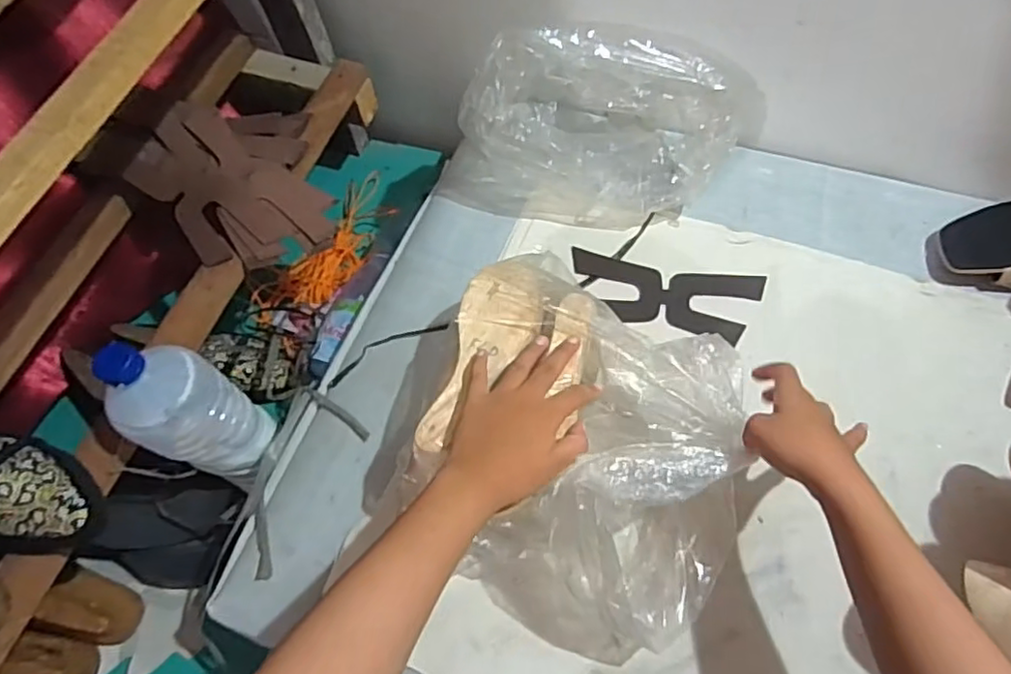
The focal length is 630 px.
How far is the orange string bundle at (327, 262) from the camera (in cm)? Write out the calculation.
Endpoints: (260, 325), (384, 206)
Physical size ~ 24.4 cm
Size in the image = sqrt((384 - 260)**2 + (325 - 206)**2) = 172 px
Depth = focal length * physical size / size in the image = 630 * 24.4 / 172 = 89.4 cm
